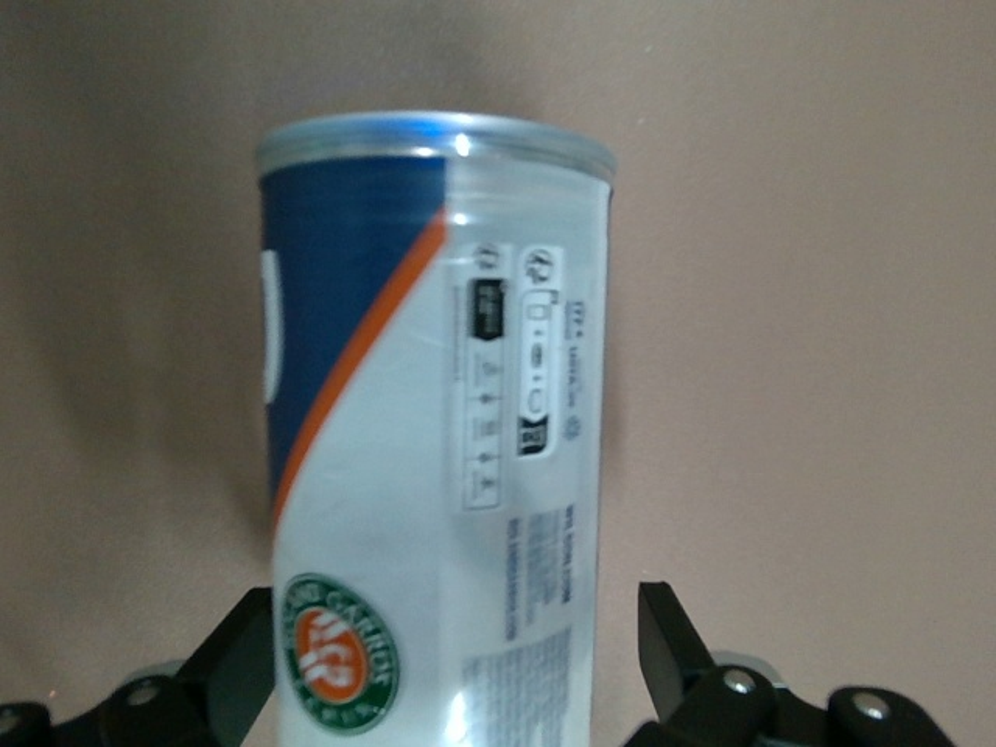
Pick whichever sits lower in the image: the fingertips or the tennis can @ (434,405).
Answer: The fingertips
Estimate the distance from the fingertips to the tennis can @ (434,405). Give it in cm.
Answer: Approximately 8.3 centimetres
